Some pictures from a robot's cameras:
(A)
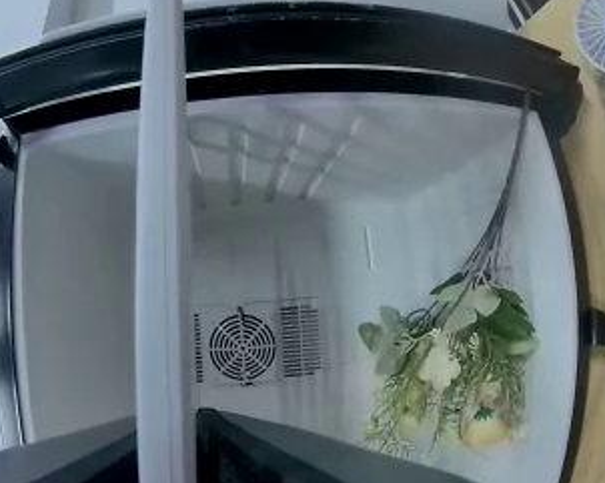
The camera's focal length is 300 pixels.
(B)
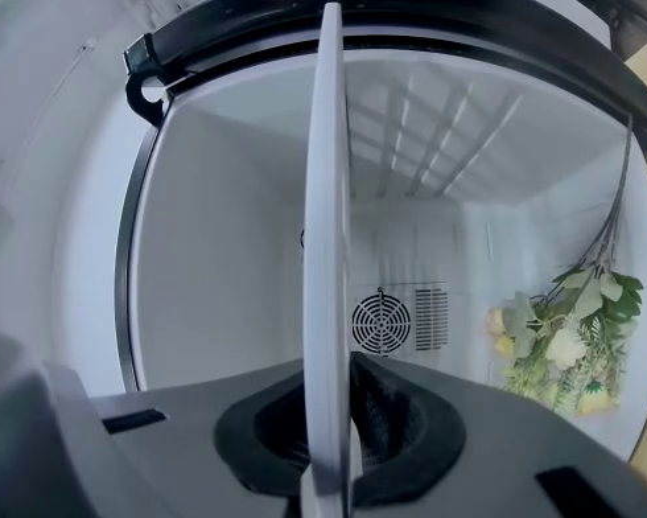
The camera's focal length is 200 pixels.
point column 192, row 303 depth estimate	13.7 cm
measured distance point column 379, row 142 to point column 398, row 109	3.4 cm
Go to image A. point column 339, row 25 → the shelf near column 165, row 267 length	16.5 cm
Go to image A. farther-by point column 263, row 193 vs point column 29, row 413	22.2 cm
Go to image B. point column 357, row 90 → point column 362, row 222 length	18.1 cm
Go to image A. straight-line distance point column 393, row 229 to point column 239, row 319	23.1 cm
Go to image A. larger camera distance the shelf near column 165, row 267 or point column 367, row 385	Point column 367, row 385
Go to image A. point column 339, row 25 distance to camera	16.1 cm
